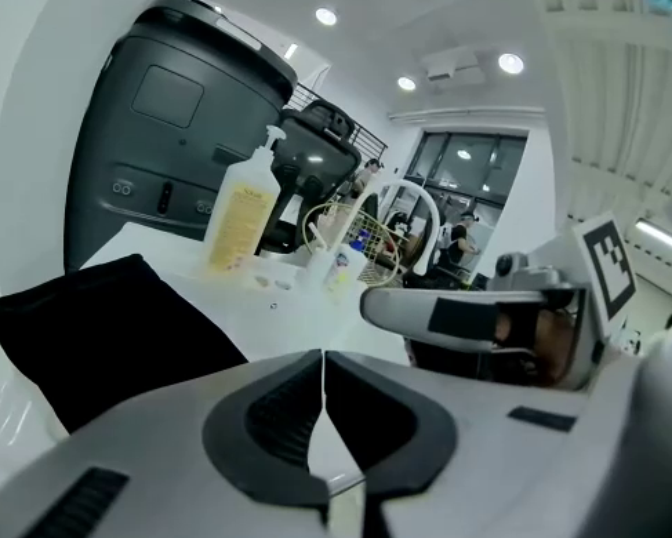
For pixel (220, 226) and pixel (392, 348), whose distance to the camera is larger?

Pixel (392, 348)

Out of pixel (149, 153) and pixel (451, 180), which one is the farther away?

Pixel (451, 180)

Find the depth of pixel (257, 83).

17.0in

